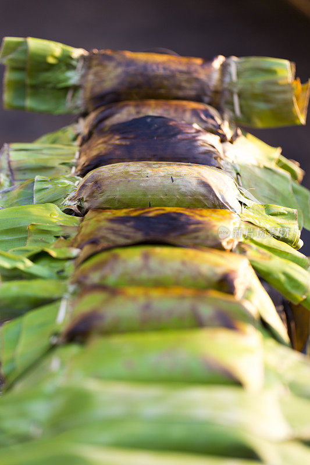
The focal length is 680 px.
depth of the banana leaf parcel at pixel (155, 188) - 480 millimetres
